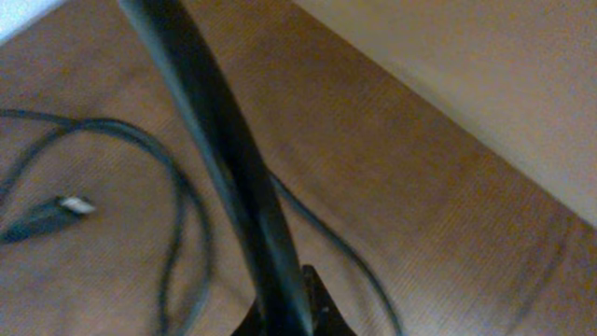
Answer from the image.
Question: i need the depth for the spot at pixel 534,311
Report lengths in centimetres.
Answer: Its depth is about 19.3 centimetres.

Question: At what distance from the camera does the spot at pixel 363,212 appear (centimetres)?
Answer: I'd say 20.9 centimetres.

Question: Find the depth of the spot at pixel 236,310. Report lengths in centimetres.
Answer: Roughly 18.8 centimetres from the viewpoint.

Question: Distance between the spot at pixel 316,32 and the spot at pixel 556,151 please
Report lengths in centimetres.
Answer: About 19.4 centimetres.

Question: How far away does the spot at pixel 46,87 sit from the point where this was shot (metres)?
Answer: About 0.231 metres.

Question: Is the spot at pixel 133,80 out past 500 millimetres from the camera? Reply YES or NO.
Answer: NO

